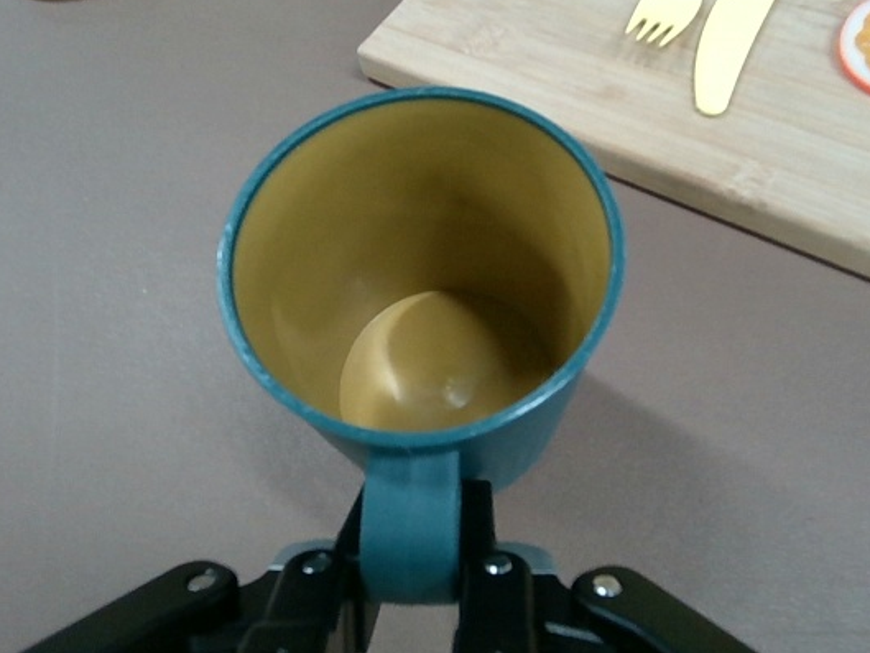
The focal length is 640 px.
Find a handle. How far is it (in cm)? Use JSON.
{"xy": [413, 490], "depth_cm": 12.0}
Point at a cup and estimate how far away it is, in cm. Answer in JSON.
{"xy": [420, 254], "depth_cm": 19.1}
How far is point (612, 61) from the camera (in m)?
0.28
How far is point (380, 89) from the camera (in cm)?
31.0
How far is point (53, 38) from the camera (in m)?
0.36
